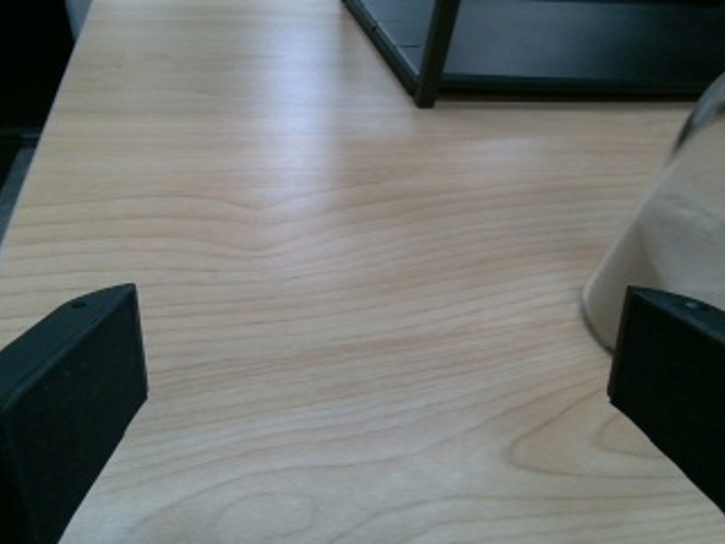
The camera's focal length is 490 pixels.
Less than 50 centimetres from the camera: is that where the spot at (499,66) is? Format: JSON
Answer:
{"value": true}
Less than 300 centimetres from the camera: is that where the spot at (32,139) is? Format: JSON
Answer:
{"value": true}
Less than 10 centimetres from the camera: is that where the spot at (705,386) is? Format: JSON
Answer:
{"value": true}
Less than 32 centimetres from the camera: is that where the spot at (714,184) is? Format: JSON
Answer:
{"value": true}
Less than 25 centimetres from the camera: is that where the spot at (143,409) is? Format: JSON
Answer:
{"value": true}
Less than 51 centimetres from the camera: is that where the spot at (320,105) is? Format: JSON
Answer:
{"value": true}
